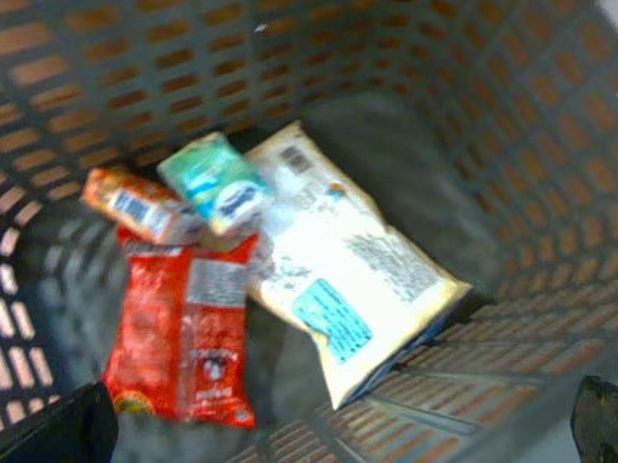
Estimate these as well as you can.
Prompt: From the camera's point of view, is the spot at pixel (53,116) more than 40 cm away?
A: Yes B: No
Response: B

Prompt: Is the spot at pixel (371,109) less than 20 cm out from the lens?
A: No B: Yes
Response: A

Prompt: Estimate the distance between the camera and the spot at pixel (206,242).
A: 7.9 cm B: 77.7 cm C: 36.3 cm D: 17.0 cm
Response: C

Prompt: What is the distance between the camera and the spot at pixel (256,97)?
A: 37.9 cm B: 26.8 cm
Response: A

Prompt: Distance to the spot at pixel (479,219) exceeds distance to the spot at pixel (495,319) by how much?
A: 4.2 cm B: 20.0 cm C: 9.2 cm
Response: C

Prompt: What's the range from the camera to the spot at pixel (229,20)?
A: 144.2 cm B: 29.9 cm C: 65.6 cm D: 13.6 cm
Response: B

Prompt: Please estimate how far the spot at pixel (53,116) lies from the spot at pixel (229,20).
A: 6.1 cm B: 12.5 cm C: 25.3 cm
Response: B

